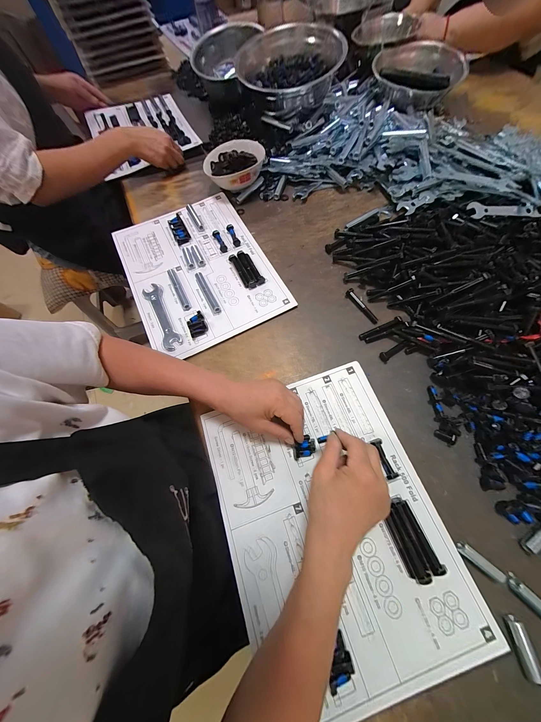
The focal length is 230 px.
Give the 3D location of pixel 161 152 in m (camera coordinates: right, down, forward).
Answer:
(-0.268, -0.514, 0.568)

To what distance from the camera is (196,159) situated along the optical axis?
25.64 inches

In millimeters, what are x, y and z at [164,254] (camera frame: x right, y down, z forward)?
(-235, -236, 509)

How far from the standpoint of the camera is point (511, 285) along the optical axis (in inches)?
15.54

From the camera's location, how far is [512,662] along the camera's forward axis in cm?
25.2

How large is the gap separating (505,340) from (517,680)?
0.410 m

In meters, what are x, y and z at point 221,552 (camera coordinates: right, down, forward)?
(-0.066, 0.254, 0.306)

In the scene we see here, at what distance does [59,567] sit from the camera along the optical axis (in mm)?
156

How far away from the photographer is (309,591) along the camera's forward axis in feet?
0.685

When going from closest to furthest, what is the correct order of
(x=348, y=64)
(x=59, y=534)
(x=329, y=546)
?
(x=59, y=534) → (x=329, y=546) → (x=348, y=64)

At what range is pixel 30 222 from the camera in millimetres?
611

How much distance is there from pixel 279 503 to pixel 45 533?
0.823 ft

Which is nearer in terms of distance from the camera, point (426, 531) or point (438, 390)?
point (426, 531)

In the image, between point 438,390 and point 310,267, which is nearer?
point 438,390

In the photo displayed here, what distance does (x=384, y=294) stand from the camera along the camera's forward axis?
1.410 ft

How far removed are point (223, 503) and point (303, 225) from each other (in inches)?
22.45

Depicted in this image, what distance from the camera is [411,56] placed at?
65.2 centimetres

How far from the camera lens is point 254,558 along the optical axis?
0.301 m

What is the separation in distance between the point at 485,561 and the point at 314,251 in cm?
55.6

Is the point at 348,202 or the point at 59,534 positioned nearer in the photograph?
the point at 59,534

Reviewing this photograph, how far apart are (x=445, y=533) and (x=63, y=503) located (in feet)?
1.372

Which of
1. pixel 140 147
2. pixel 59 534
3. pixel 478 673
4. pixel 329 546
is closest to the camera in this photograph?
pixel 59 534

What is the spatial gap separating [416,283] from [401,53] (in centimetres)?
78.9
